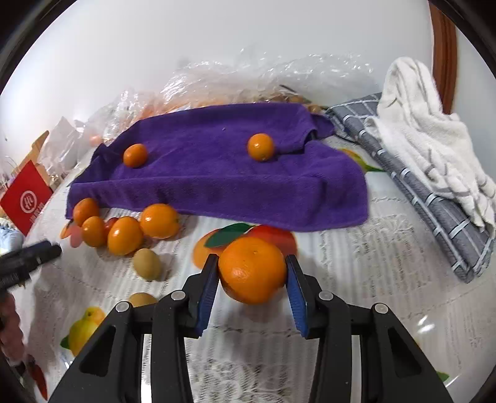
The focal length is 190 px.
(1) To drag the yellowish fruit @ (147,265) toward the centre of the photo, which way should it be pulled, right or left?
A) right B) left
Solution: A) right
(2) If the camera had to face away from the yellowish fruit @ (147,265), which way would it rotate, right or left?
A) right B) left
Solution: A) right
